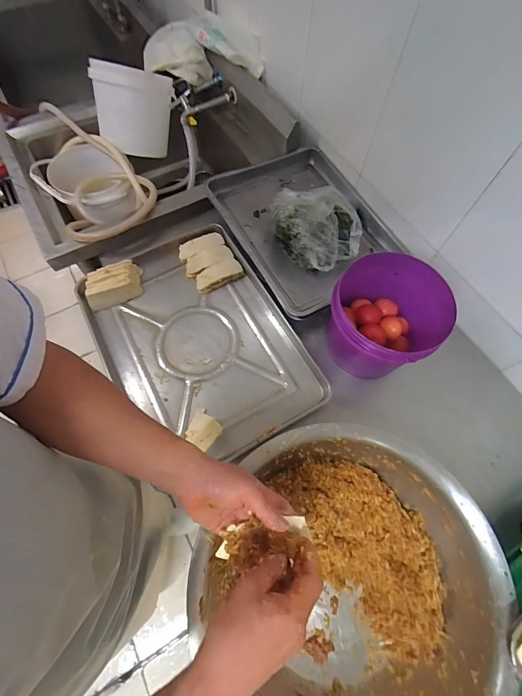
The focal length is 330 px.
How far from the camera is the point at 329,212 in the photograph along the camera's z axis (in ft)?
2.57

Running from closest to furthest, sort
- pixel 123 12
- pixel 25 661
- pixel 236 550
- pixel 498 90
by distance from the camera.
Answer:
pixel 25 661, pixel 236 550, pixel 498 90, pixel 123 12

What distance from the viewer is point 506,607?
0.48 m

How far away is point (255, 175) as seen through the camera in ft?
2.91

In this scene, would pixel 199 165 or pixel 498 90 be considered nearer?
pixel 498 90

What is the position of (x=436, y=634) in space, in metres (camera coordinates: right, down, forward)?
(0.282, 0.460, 0.524)

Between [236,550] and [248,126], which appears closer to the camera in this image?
[236,550]

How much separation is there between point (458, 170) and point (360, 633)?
1247 mm

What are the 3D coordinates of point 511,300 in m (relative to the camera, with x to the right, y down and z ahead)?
(0.522, -0.099, 0.680)

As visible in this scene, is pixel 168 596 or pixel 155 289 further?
pixel 168 596

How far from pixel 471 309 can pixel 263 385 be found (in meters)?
0.52

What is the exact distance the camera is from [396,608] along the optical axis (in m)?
0.56

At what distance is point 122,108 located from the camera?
917 mm

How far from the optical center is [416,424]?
0.69m

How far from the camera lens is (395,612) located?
0.56 metres

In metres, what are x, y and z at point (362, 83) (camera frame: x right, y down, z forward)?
(0.289, -0.751, 0.927)

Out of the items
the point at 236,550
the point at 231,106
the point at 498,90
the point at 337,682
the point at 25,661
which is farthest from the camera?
the point at 231,106

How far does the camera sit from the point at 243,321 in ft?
2.62

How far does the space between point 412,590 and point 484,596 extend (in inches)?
4.06

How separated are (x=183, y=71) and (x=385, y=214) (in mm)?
720

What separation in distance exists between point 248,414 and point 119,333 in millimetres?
367

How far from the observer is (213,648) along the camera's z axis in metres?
0.29

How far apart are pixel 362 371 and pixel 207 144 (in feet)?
3.22
